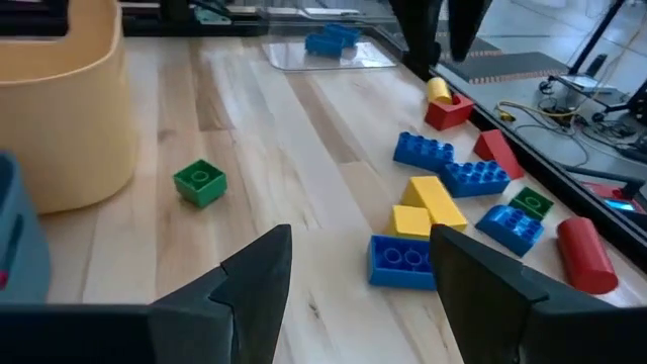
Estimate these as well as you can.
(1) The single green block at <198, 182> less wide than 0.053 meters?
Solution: Yes.
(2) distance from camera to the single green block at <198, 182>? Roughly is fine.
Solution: 11 inches.
